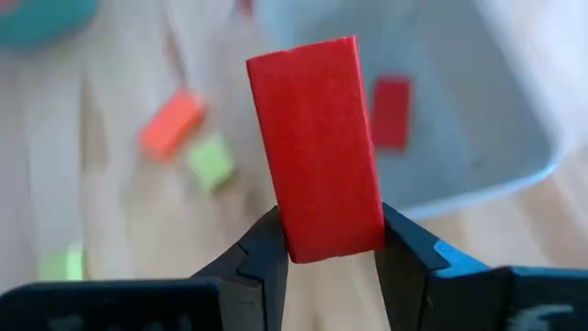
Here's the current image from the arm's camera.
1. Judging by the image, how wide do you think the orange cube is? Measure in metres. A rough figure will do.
Approximately 0.03 m
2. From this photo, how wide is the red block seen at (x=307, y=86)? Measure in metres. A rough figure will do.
Approximately 0.03 m
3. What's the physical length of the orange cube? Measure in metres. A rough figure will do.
Approximately 0.06 m
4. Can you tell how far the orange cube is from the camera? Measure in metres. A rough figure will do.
Approximately 0.26 m
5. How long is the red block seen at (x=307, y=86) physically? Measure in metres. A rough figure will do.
Approximately 0.06 m
